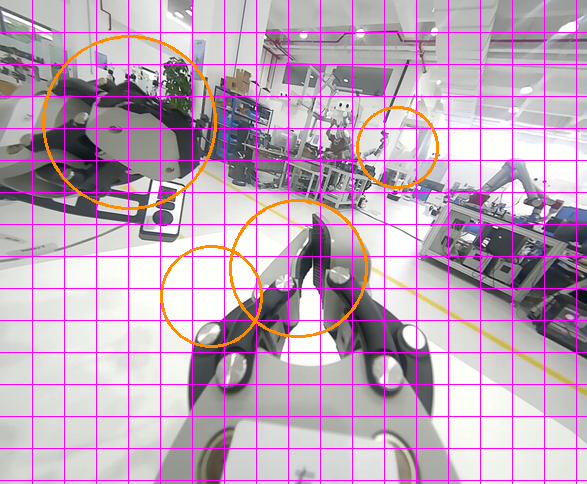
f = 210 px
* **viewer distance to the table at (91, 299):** 0.36 m
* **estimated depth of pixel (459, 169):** 5.70 m
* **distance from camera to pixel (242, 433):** 0.05 m
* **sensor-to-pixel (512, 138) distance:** 5.20 m
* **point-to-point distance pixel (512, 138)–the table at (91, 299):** 7.71 m
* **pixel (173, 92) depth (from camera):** 4.63 m
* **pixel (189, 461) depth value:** 0.05 m
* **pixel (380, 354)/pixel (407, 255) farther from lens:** pixel (407, 255)
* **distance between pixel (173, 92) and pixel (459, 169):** 7.48 m
